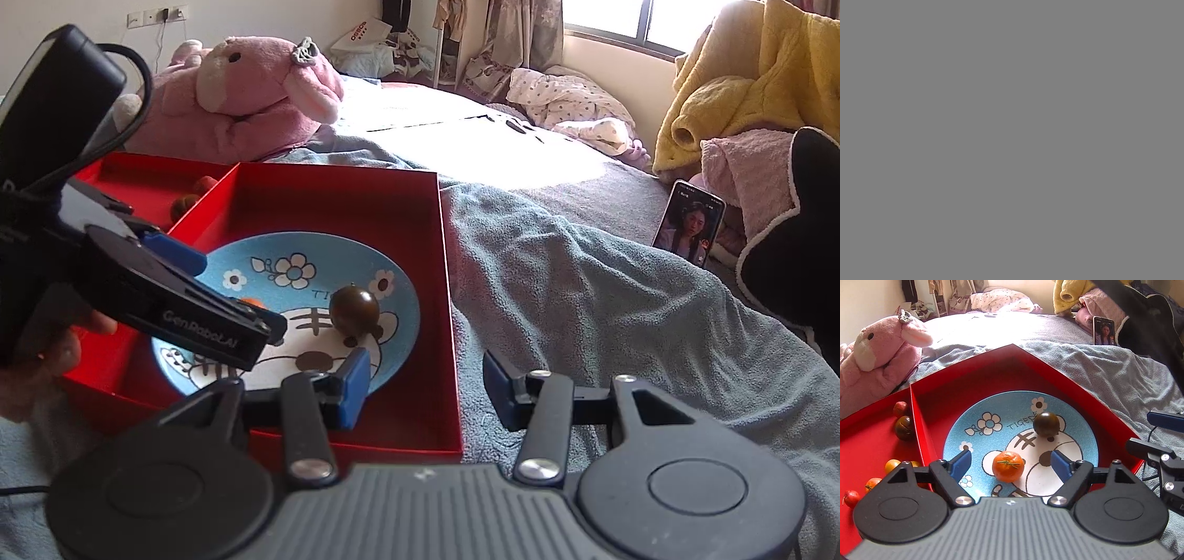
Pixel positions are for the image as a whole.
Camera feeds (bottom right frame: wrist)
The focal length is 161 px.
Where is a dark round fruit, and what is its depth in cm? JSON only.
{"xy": [1045, 424], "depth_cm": 21.8}
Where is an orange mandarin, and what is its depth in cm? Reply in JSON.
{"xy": [1008, 466], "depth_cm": 18.0}
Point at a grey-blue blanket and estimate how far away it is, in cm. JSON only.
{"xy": [1098, 366], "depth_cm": 30.8}
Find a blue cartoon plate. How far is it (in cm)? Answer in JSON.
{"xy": [990, 409], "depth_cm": 26.0}
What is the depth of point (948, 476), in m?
0.080
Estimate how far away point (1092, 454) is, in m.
0.188
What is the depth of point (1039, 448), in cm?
22.4
